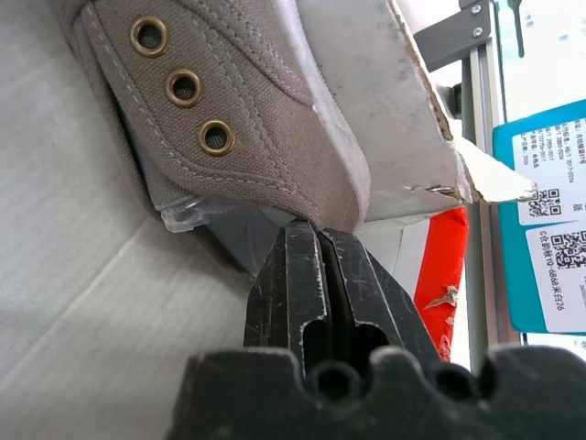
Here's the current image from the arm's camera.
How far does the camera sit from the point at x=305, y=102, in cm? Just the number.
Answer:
9.0
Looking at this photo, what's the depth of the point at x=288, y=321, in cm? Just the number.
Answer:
6.2
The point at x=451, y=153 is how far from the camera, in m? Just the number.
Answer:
0.116
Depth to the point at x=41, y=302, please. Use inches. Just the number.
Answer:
3.6
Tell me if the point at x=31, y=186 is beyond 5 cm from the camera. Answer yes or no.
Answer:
yes
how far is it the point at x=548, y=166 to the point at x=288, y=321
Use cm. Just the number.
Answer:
18.9
